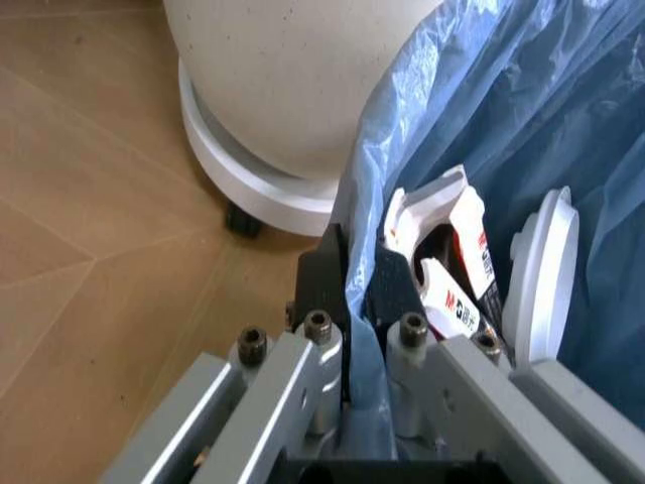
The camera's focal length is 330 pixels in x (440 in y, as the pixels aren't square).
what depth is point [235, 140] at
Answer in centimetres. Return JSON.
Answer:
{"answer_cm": 42.3}
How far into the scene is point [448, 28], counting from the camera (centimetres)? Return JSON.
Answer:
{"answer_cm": 12.8}
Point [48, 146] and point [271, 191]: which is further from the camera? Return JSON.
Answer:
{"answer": "point [48, 146]"}
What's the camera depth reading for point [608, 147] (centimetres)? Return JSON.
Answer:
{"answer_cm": 18.0}
